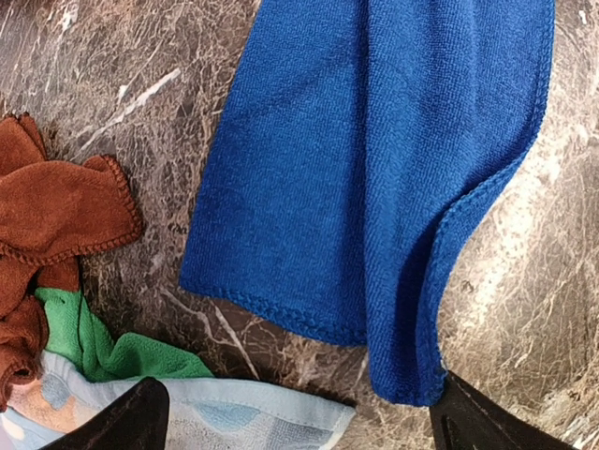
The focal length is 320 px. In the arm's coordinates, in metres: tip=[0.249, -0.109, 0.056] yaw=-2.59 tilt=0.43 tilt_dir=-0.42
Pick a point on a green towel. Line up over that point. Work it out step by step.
Green towel: pixel (80, 337)
Where the gripper would land: (323, 343)
Offset right in the image ≈ -0.145 m
Offset up in the image ≈ -0.016 m
Image right, in the arm's axes = (cos(yaw), sin(yaw)) = (cos(-2.59), sin(-2.59)) = (-0.852, -0.524)
Image up, in the arm's axes = (-sin(yaw), cos(yaw)) = (0.524, -0.852)
Move = offset right * image right + offset up * image up = -0.145 * (-0.852, -0.524) + (-0.016) * (0.524, -0.852) = (0.115, 0.090) m
Target = tip + move = (0.249, -0.109) + (0.115, 0.090) = (0.364, -0.019) m
Distance to move = sqrt(0.115^2 + 0.090^2) = 0.146 m
Lined up before moving (within 0.02 m)? 0.146 >= 0.02, so no
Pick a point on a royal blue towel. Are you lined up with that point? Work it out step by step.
Royal blue towel: pixel (381, 119)
Where the gripper would land: (323, 343)
Offset right in the image ≈ 0.026 m
Offset up in the image ≈ 0.092 m
Image right, in the arm's axes = (cos(yaw), sin(yaw)) = (cos(-2.59), sin(-2.59)) = (-0.852, -0.524)
Image up, in the arm's axes = (-sin(yaw), cos(yaw)) = (0.524, -0.852)
Move = offset right * image right + offset up * image up = 0.026 * (-0.852, -0.524) + 0.092 * (0.524, -0.852) = (0.026, -0.092) m
Target = tip + move = (0.249, -0.109) + (0.026, -0.092) = (0.275, -0.201) m
Distance to move = sqrt(0.026^2 + (-0.092)^2) = 0.096 m
Lined up (within 0.02 m)? 0.096 >= 0.02, so no
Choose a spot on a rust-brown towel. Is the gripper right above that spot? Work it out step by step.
Rust-brown towel: pixel (63, 210)
Where the gripper would land: (323, 343)
Offset right in the image ≈ -0.144 m
Offset up in the image ≈ 0.062 m
Image right, in the arm's axes = (cos(yaw), sin(yaw)) = (cos(-2.59), sin(-2.59)) = (-0.852, -0.524)
Image up, in the arm's axes = (-sin(yaw), cos(yaw)) = (0.524, -0.852)
Move = offset right * image right + offset up * image up = -0.144 * (-0.852, -0.524) + 0.062 * (0.524, -0.852) = (0.155, 0.023) m
Target = tip + move = (0.249, -0.109) + (0.155, 0.023) = (0.404, -0.086) m
Distance to move = sqrt(0.155^2 + 0.023^2) = 0.157 m
Lined up (within 0.02 m)? 0.157 >= 0.02, so no
